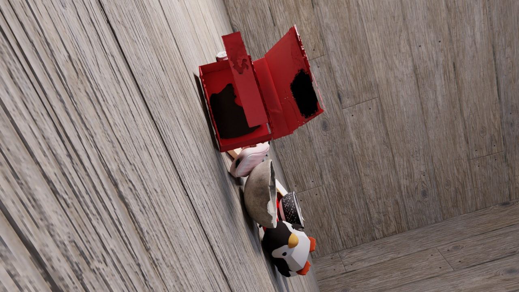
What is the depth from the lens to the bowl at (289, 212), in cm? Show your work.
Edges: (292, 191), (303, 228)
Actual span parallel to the image plane ≈ 12.4 cm
Span in the image = √((303 − 292)² + (228 − 191)²) = 39 px
Focal length ≈ 370 px
Depth = focal length × actual span ÷ span in the image = 370 × 12.4 ÷ 39 = 117.6 cm
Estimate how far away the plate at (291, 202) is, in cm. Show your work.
Edges: (276, 179), (303, 226)
Actual span parallel to the image plane ≈ 20.4 cm
Span in the image = √((303 − 276)² + (226 − 179)²) = 54 px
Depth = focal length × actual span ÷ span in the image = 370 × 20.4 ÷ 54 = 139.8 cm
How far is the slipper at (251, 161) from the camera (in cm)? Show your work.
Edges: (232, 175), (267, 141)
Actual span parallel to the image plane ≈ 12.9 cm
Span in the image = √((267 − 232)² + (175 − 141)²) = 49 px
Depth = focal length × actual span ÷ span in the image = 370 × 12.9 ÷ 49 = 97.4 cm
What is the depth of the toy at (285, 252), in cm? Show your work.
Edges: (286, 221), (286, 277)
Actual span parallel to the image plane ≈ 16.3 cm
Span in the image = 277 − 221 = 56 px
Depth = focal length × actual span ÷ span in the image = 370 × 16.3 ÷ 56 = 107.7 cm
